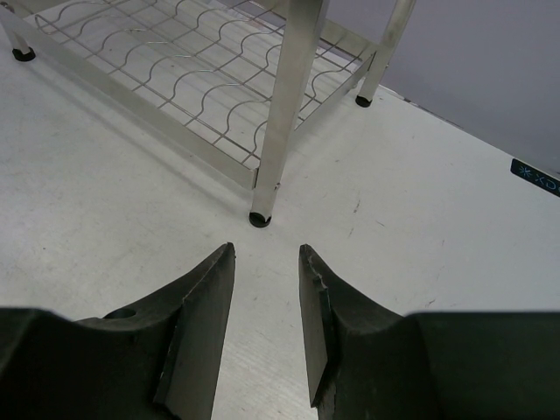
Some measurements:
How much distance separates the camera from the spot at (120,87), in centimetres? Roughly is fine. Reply in plain English. The picture puts the spot at (120,87) at a depth of 33 cm.
Pick the farther one: the spot at (396,212) or the spot at (449,94). Reply in plain English. As for the spot at (396,212) and the spot at (449,94), the farther away is the spot at (449,94).
How far into the scene is the spot at (59,79), counting from the camera, in centimetres? Roughly is fine. Reply in plain English. Seen from the camera, the spot at (59,79) lies at a depth of 43 cm.
Kindly provide the distance between the spot at (220,399) and the spot at (449,94). In centimetres, please. Roughly is fine. Reply in plain English. Between the spot at (220,399) and the spot at (449,94), the distance is 52 cm.
Between the spot at (220,399) and the spot at (413,38), which is further from where the shot was taken? Reply in plain English. Of the spot at (413,38) and the spot at (220,399), the camera is farther from the spot at (413,38).
I'm wondering how far the spot at (396,212) is from the spot at (413,38). In centimetres, please. Roughly is fine. Reply in plain English. From the spot at (413,38) to the spot at (396,212) it is 28 cm.
Looking at this photo, what's the depth of the spot at (148,263), in centimetres? Roughly is fine. Reply in plain English. From the lens, the spot at (148,263) is about 32 cm away.
